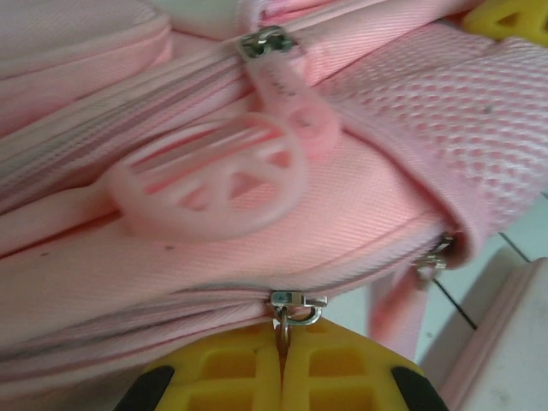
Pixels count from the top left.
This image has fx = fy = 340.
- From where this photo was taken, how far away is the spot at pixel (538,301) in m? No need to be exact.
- Around 0.24 m
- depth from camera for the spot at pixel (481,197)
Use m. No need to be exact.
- Around 0.08 m
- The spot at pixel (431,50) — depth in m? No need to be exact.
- Around 0.10 m
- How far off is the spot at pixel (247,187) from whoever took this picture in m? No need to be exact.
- Around 0.06 m
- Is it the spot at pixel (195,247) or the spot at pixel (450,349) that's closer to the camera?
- The spot at pixel (195,247)
